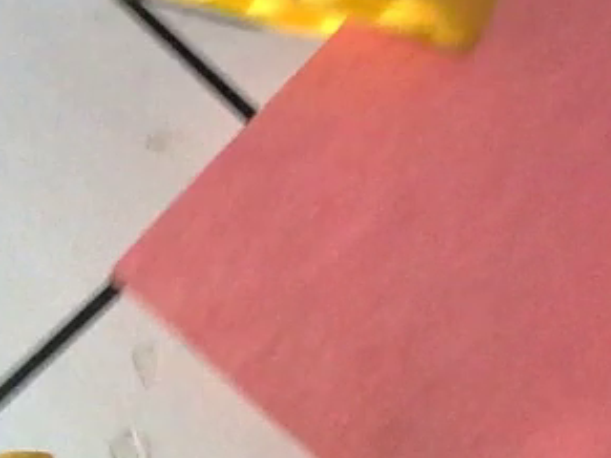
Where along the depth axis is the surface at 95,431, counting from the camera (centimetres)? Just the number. 16.2
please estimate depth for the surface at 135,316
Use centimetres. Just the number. 16.8
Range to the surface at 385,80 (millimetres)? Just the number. 141
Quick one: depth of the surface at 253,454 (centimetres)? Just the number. 15.7
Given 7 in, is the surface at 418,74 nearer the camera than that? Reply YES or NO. YES.
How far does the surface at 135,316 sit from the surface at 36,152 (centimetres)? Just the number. 4.4
